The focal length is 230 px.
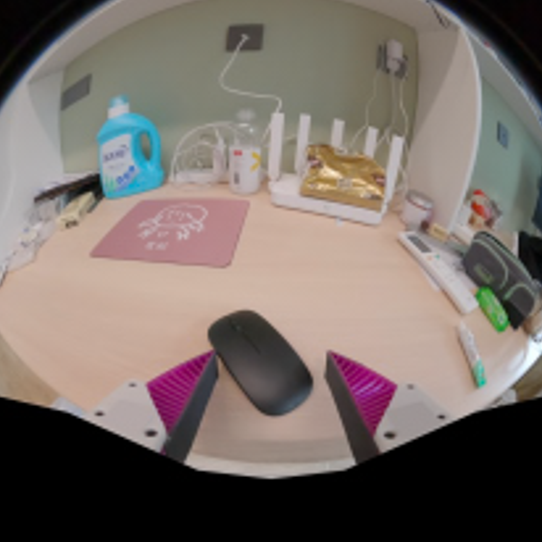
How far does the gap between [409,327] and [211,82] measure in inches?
25.23

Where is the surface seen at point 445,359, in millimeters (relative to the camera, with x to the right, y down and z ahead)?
(208, 105, 197)

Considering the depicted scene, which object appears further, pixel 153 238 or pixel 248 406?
pixel 153 238

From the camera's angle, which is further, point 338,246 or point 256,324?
point 338,246

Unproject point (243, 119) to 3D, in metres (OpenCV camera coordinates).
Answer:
(-0.054, -0.294, 0.375)

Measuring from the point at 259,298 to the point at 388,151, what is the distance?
0.535 metres

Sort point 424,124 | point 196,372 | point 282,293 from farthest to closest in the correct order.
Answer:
1. point 424,124
2. point 282,293
3. point 196,372

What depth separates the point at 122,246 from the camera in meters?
0.325

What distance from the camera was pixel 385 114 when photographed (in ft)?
1.420

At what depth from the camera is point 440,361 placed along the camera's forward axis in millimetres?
196

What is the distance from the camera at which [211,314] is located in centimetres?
24.2

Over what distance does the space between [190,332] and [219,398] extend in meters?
0.077

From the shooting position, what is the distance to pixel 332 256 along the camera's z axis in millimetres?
331

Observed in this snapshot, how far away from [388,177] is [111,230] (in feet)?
1.792

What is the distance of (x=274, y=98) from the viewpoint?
0.440 m

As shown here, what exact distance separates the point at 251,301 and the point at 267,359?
0.303 ft

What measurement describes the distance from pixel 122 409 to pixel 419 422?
0.126m

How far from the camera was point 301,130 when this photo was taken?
436 millimetres

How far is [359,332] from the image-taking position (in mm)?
232

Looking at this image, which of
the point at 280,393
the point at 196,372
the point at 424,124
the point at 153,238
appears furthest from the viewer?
the point at 424,124

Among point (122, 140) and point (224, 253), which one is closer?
point (224, 253)

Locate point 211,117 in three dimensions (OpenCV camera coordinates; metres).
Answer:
(-0.149, -0.388, 0.471)

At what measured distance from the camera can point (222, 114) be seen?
0.468 metres
